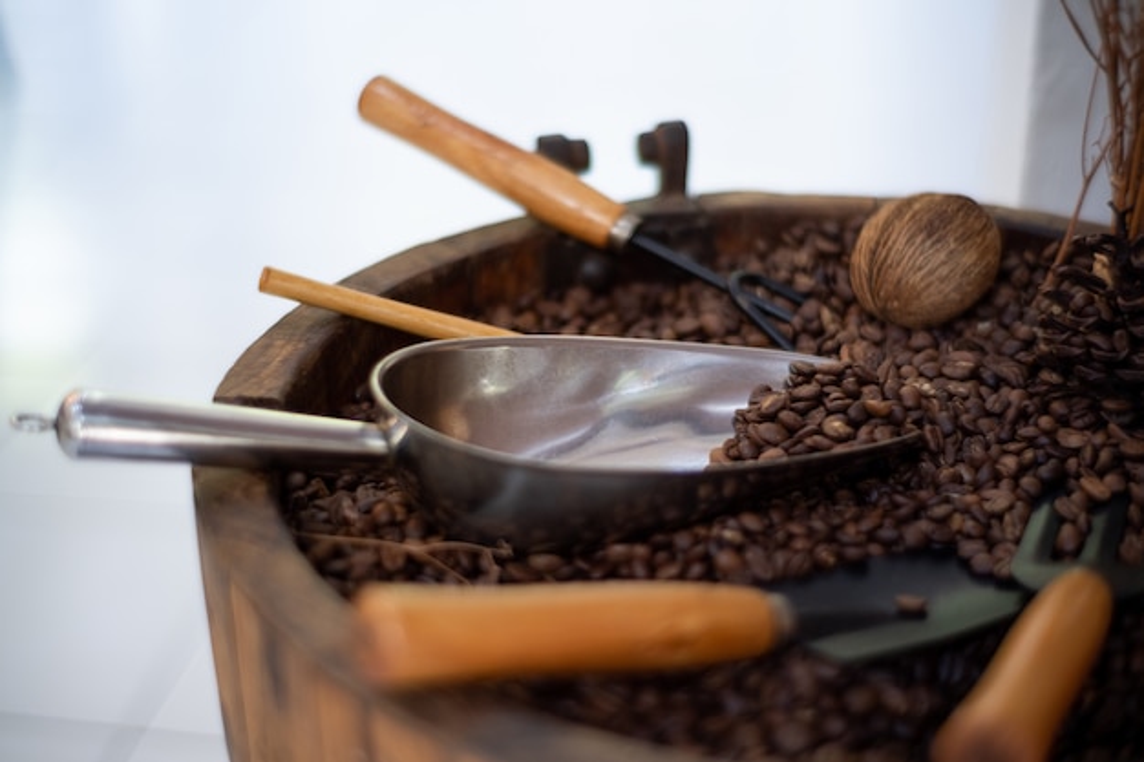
wondering how long the stainless steel scoop @ [503, 432] is
Give it in cm. A rough figure will do. Leave out the unit.
Answer:
25
What distance is the dried plant stem @ [417, 549] from the camera at in cm? A rough figure will do. Leave out the unit.
Answer:
52
